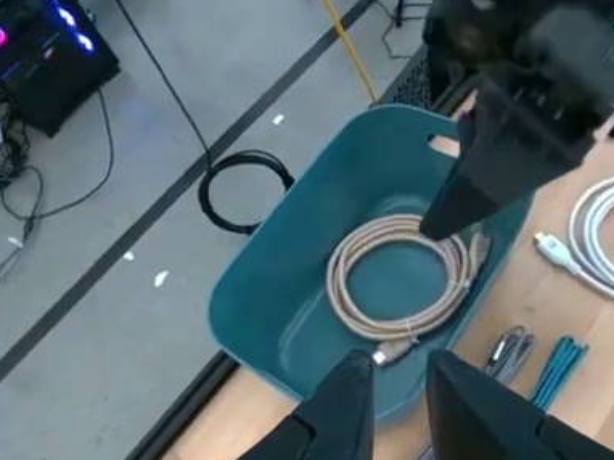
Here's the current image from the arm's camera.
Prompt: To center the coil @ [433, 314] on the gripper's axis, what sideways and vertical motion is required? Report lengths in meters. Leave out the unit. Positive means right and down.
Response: (0.068, 0.142)

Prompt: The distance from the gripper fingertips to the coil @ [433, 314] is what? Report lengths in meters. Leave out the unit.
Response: 0.377

